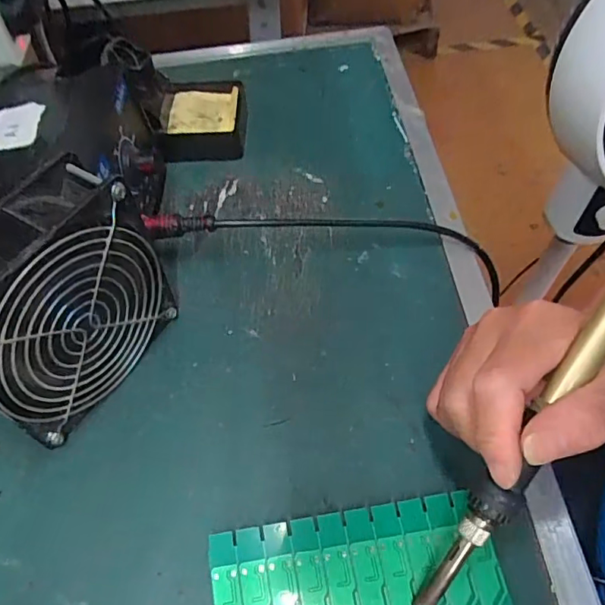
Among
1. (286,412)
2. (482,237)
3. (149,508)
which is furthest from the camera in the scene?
(482,237)

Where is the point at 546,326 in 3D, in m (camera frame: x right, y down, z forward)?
(0.104, 0.011, 0.227)

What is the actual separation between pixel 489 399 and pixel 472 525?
2.38 inches

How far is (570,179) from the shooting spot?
0.707 meters

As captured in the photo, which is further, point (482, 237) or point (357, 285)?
point (482, 237)

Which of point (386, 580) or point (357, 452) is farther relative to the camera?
point (357, 452)

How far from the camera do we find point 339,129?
1.461 feet

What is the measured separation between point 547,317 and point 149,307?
0.707ft

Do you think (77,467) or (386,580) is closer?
(386,580)

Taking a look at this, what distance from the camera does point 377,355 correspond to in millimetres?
325

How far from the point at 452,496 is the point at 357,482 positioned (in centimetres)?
5.0

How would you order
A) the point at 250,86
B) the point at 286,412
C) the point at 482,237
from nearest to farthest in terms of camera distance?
the point at 286,412
the point at 250,86
the point at 482,237

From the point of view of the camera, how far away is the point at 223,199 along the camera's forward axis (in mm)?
411

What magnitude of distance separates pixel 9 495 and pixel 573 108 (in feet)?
2.141

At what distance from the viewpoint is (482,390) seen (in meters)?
0.214

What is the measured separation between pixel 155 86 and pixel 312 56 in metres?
0.168

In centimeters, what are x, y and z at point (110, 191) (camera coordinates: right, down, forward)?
(-9.3, -5.3, 25.1)

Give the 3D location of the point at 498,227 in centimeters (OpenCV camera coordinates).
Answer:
(51.6, -19.2, 142.1)

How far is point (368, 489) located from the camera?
0.277 m

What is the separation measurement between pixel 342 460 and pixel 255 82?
364mm

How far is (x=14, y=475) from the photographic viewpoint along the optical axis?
0.929ft

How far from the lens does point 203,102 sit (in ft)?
1.451

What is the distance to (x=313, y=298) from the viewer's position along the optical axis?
35.2 cm
